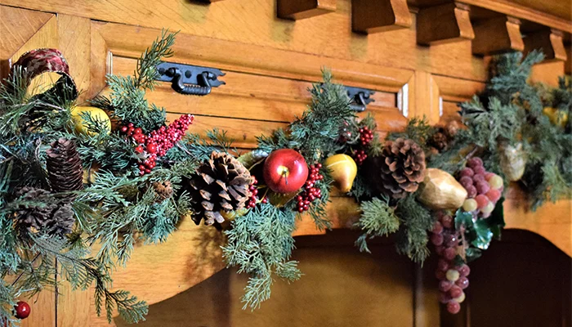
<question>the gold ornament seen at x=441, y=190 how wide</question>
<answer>It measures about 0.2 feet.</answer>
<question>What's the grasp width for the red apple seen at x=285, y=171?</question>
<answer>I'd put it at 0.2 feet.</answer>
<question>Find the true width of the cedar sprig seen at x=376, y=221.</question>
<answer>It measures about 0.2 feet.</answer>
